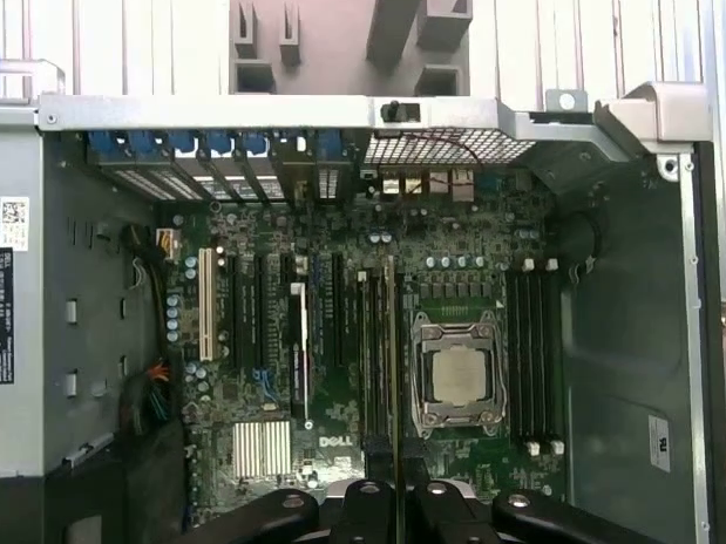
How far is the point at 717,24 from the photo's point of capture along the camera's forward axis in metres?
0.435

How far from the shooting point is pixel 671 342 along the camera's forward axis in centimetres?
26.7

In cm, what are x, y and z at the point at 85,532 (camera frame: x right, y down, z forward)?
(-13.9, 13.1, 22.8)

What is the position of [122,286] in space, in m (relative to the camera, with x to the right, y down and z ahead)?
(-0.159, 0.010, 0.306)

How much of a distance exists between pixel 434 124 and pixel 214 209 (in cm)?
20.8

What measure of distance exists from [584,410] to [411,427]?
13.6cm

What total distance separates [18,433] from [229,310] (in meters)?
0.165

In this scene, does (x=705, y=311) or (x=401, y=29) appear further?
(x=401, y=29)

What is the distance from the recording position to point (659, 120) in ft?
0.806

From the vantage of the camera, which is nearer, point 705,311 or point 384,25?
point 705,311

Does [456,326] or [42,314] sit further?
[456,326]

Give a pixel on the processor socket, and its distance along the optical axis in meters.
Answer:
[458,375], 0.371 meters

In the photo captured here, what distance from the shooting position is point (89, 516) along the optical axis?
9.00 inches

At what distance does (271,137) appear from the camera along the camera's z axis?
266 millimetres

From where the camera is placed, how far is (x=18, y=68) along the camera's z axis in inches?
9.57

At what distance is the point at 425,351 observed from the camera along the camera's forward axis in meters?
0.372

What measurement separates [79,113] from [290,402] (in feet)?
0.797

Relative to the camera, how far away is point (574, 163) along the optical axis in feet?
0.971
